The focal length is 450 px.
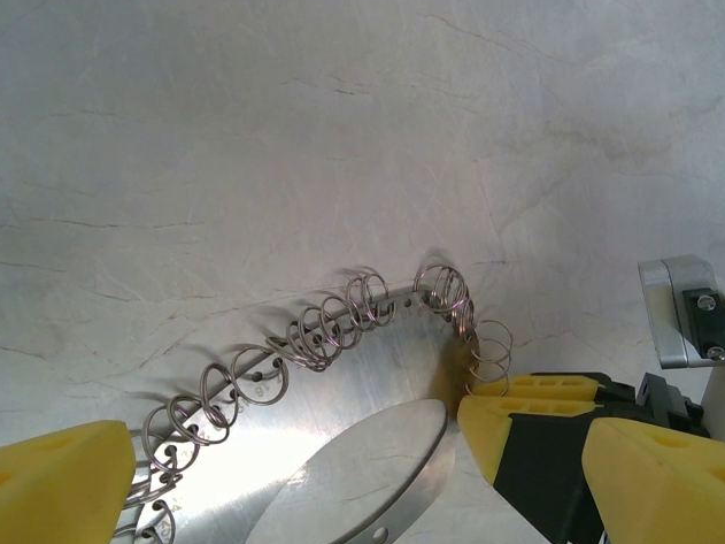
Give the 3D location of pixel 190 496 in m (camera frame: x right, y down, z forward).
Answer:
(-0.064, 0.083, 0.164)

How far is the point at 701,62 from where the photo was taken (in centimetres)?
35.6

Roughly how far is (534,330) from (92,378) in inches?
9.00

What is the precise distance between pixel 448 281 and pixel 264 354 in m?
0.100

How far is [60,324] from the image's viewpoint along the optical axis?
0.137 metres

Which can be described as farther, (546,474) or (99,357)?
(546,474)

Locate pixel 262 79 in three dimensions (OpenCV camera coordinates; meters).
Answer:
(-0.037, -0.070, 0.164)

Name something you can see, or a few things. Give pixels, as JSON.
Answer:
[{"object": "keyring", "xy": [328, 366]}]

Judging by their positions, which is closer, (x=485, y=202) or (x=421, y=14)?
(x=421, y=14)

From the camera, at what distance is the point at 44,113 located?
0.424 feet

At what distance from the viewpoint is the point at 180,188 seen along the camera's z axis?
0.500 ft

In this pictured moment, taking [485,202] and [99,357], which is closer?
[99,357]

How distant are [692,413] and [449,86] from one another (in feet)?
0.598

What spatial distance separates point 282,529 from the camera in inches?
7.36

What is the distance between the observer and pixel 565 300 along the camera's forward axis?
285 millimetres

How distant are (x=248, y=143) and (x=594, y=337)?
0.263 metres

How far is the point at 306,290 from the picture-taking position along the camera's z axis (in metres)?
0.183

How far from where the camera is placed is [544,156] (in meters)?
0.259
